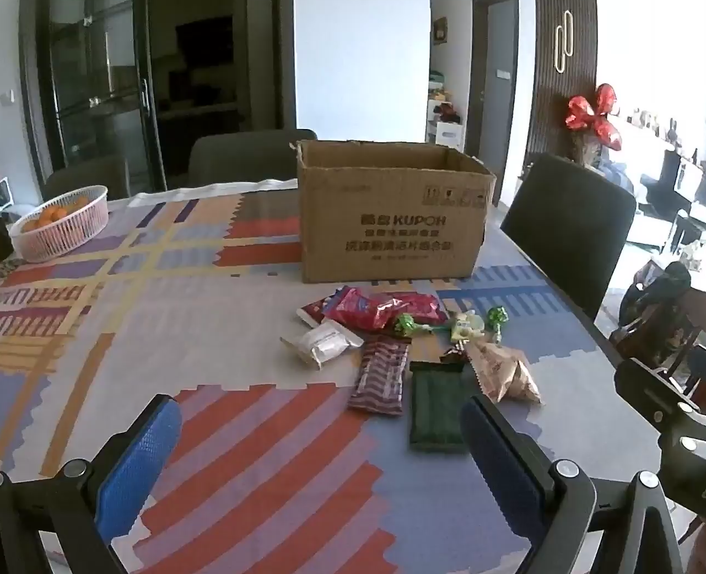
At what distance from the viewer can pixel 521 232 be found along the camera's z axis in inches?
34.69

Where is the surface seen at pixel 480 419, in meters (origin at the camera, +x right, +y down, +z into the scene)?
(0.040, 0.040, 0.094)

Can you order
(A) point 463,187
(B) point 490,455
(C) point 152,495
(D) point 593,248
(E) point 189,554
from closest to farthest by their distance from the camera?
(B) point 490,455, (E) point 189,554, (C) point 152,495, (A) point 463,187, (D) point 593,248

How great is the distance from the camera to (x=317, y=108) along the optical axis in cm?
135.4

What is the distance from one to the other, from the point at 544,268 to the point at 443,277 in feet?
1.74

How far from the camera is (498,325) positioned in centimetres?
35.4

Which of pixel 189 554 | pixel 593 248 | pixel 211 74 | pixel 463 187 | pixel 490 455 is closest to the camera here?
pixel 490 455

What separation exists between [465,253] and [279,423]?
1.006 feet

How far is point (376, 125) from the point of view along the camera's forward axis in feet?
4.70

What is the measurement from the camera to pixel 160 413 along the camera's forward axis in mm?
86

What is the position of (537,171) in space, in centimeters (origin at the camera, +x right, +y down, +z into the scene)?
(53.6, -33.4, 83.5)

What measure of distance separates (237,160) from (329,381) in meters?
0.76

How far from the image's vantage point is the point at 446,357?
31.3cm

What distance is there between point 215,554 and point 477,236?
16.80 inches

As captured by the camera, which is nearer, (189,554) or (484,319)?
(189,554)

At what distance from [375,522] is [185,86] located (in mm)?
3858

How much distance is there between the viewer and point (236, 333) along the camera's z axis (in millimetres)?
341

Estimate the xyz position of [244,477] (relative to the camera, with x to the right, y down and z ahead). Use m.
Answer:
(-0.078, 0.141, 0.213)

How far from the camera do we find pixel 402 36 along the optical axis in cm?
119.3

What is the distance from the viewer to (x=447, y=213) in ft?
1.26

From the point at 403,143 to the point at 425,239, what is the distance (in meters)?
0.17

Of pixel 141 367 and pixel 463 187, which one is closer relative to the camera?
pixel 141 367

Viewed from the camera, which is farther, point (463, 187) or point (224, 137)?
point (224, 137)
